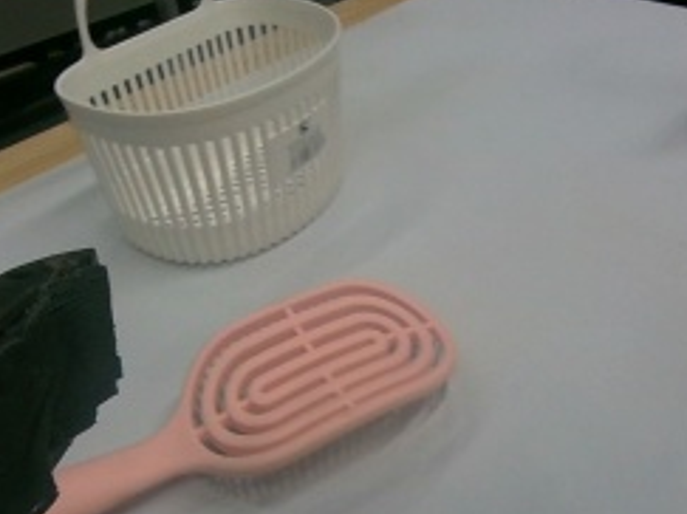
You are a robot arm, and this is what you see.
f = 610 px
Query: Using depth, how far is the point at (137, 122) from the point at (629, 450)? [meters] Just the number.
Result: 0.254
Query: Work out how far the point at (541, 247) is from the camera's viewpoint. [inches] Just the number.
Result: 13.4
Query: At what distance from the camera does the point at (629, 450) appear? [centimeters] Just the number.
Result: 24.7
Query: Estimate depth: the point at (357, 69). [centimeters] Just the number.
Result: 52.8
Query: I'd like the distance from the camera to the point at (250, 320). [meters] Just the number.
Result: 0.262
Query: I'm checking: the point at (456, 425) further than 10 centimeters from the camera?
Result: Yes
